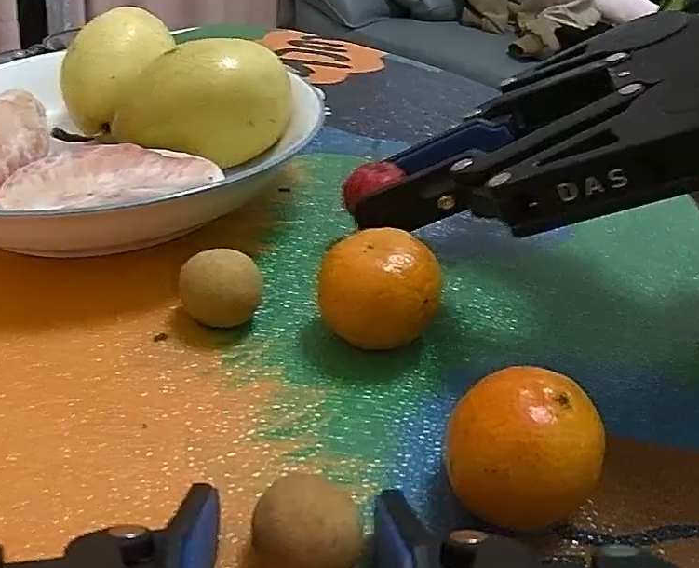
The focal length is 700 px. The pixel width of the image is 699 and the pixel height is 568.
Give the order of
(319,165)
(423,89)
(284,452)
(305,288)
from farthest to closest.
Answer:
(423,89) > (319,165) > (305,288) > (284,452)

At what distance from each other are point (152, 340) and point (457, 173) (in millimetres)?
112

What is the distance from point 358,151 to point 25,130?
168 millimetres

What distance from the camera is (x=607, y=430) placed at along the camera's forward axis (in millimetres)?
204

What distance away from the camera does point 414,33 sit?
6.317ft

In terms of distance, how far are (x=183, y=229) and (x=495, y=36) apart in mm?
1859

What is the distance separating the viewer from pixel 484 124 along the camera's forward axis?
25.6 centimetres

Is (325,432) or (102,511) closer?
(102,511)

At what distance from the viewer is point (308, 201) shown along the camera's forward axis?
308 mm

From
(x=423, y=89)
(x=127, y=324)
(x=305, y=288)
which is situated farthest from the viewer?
(x=423, y=89)

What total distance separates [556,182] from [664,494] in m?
0.10

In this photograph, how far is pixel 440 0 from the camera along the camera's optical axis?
6.462ft

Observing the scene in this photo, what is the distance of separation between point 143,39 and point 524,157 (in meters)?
0.20

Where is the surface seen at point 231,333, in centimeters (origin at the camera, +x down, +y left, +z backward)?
(1.6, 3.9, -22.5)

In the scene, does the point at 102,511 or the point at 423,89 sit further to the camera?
the point at 423,89

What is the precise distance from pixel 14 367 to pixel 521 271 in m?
0.20

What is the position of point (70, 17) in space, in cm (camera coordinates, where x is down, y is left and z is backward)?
(-66.6, 66.7, -150.8)

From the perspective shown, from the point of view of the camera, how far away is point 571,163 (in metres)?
0.18

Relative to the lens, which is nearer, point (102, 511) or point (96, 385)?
point (102, 511)

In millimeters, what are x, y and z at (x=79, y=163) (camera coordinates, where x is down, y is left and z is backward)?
(-49, 106, -257)

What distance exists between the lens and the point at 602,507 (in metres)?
0.18

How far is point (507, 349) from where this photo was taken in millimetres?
233

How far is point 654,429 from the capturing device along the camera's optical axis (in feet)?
0.68
